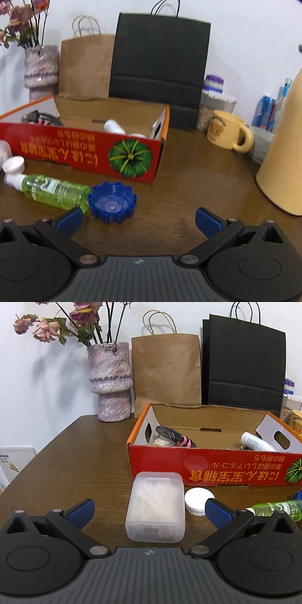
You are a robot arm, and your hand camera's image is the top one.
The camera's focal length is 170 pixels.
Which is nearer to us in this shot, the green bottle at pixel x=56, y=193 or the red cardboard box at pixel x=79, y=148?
green bottle
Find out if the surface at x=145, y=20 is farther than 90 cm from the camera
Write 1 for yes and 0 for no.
0
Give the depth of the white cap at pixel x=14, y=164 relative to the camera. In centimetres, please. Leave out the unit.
21.2
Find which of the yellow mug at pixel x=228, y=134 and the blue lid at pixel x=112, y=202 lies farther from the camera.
yellow mug
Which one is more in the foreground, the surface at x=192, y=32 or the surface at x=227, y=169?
surface at x=227, y=169
